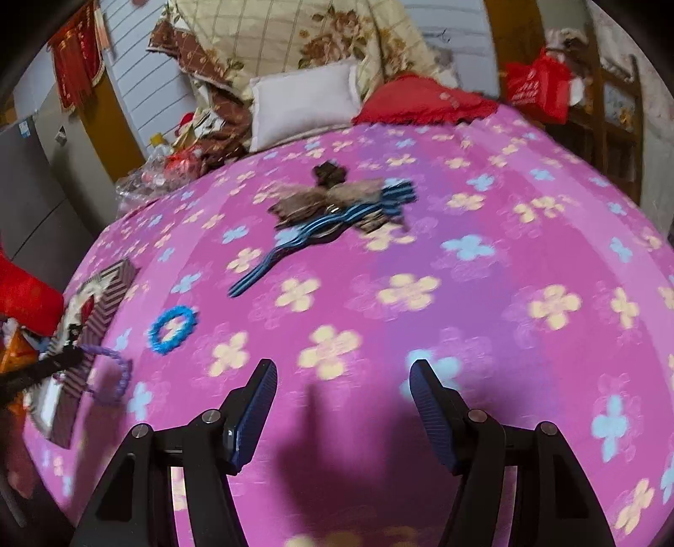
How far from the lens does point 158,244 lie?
0.401 m

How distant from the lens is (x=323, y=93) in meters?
0.701

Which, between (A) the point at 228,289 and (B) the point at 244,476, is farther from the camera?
(A) the point at 228,289

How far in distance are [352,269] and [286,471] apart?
16.4cm

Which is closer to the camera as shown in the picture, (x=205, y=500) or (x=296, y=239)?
(x=205, y=500)

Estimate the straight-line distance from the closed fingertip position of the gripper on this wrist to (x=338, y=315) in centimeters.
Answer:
6.8

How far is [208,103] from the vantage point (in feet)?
2.280

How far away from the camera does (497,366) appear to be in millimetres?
136

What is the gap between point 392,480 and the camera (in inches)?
4.38

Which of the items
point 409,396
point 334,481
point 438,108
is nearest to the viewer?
point 334,481

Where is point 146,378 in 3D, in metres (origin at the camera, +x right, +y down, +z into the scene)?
(-0.192, 0.080, 0.196)

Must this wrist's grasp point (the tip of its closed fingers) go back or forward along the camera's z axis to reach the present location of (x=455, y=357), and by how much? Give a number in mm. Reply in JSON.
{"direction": "forward", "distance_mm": 19}

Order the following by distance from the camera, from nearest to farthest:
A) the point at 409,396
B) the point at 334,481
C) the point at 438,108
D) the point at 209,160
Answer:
1. the point at 334,481
2. the point at 409,396
3. the point at 438,108
4. the point at 209,160

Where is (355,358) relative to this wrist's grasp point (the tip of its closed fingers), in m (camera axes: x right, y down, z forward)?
(0.009, 0.003, 0.037)

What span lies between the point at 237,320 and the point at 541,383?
0.237 metres

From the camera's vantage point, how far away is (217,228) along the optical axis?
0.354 m

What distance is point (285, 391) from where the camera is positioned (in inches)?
6.38

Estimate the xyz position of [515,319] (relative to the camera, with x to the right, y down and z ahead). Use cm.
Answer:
(12.3, 1.5, 15.1)

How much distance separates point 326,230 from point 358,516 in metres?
0.240

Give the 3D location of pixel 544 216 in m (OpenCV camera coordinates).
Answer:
(0.222, -0.089, 0.207)

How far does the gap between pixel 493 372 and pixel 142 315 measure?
0.376m

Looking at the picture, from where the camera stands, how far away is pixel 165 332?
0.763 ft

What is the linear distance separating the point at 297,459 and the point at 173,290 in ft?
0.850

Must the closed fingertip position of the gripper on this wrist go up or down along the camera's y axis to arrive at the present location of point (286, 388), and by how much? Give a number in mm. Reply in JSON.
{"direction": "down", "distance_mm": 23}

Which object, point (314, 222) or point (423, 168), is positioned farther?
point (423, 168)

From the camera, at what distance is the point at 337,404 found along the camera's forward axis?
149 millimetres

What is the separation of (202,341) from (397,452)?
184mm
